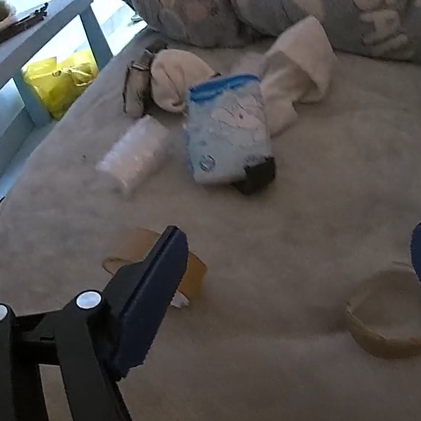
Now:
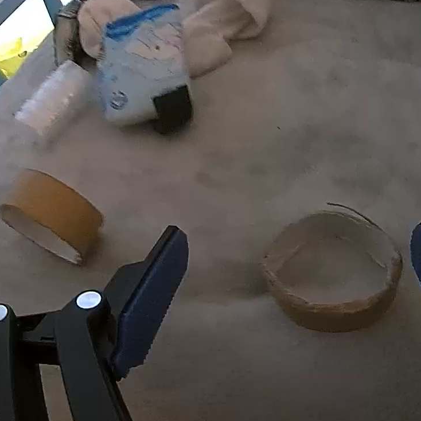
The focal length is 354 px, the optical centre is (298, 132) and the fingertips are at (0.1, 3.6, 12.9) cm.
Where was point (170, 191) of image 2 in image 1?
[258, 247]
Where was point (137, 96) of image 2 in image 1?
[224, 160]
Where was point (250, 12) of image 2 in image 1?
[315, 81]
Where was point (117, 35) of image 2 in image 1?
[201, 100]
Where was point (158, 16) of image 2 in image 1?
[240, 86]
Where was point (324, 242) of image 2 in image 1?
[389, 293]
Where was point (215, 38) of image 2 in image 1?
[285, 104]
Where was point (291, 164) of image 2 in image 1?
[358, 227]
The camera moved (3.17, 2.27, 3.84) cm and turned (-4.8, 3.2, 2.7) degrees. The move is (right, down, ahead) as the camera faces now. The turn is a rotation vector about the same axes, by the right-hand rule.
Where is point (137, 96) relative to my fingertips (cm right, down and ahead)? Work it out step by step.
Same point in image 1: (224, 160)
Lens distortion: too large to triangulate
Depth ≈ 18.5 cm
Right of the camera ≈ -9.1 cm
Down from the camera ≈ -2.1 cm
Offset = (right, down, depth) - fingertips = (-9.1, -2.1, 18.5) - (0.1, 3.6, 12.9) = (-9.2, -5.7, 5.6) cm
Would the fingertips close on that exact spot? no
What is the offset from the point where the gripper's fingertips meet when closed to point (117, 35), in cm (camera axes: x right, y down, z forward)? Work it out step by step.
Same point in image 1: (201, 100)
Lens distortion: too large to triangulate
Depth ≈ 19.7 cm
Right of the camera ≈ -11.4 cm
Down from the camera ≈ -6.1 cm
Offset = (right, down, depth) - fingertips = (-11.4, -6.1, 19.7) - (0.1, 3.6, 12.9) = (-11.5, -9.7, 6.8) cm
Would the fingertips close on that exact spot? no
